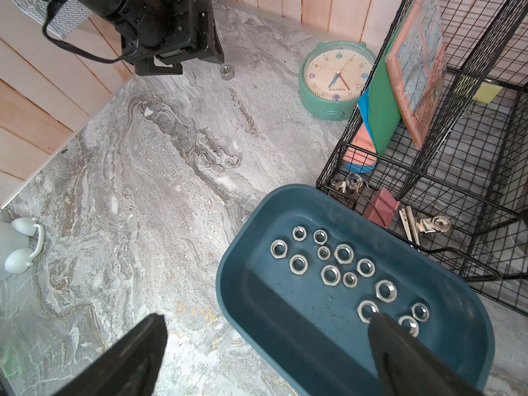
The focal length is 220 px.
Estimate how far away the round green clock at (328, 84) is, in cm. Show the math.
Real size ≈ 13.2 cm
Edges: (314, 115), (349, 41)
Size in pixels = √((349 - 314)² + (115 - 41)²) = 82 px
Distance from the camera = focal length · real size / size in pixels = 220 · 13.2 / 82 = 35.4 cm
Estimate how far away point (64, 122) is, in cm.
46.3
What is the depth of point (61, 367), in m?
0.298
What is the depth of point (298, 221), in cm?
31.4
